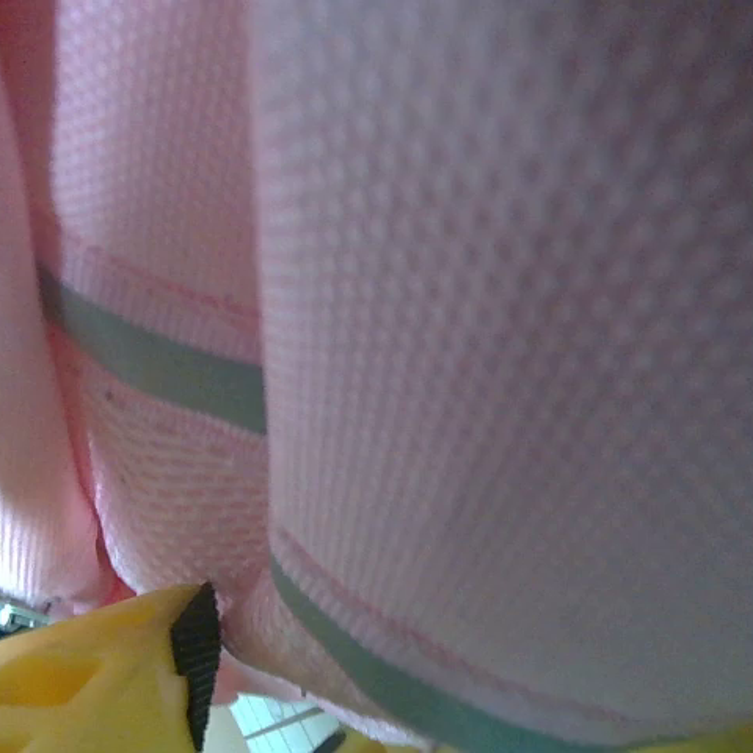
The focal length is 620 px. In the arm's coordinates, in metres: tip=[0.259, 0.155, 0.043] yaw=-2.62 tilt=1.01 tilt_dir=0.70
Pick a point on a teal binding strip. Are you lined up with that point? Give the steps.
Teal binding strip: at (419, 705)
Where the gripper would land, going straight down: (381, 611)
Gap right in the image ≈ 0.018 m
Gap up in the image ≈ 0.008 m (measured parallel to the ground, though from here the point appears below the landing spot)
Image right, in the arm's axes = (cos(yaw), sin(yaw)) = (cos(-2.62), sin(-2.62)) = (-0.867, -0.498)
Image up, in the arm's axes = (-sin(yaw), cos(yaw)) = (0.498, -0.867)
Move = gap right · image right + gap up · image up = 0.018 · (-0.867, -0.498) + 0.008 · (0.498, -0.867) = (-0.012, -0.016) m
Goal = tip + move = (0.259, 0.155) + (-0.012, -0.016) = (0.247, 0.139) m
Distance to move = √((-0.012)² + (-0.016)²) = 0.02000 m
Lined up (within 0.02 m)? 0.02000 ≥ 0.02, so no
